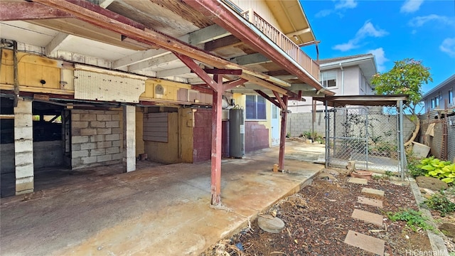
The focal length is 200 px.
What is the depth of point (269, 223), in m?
2.766
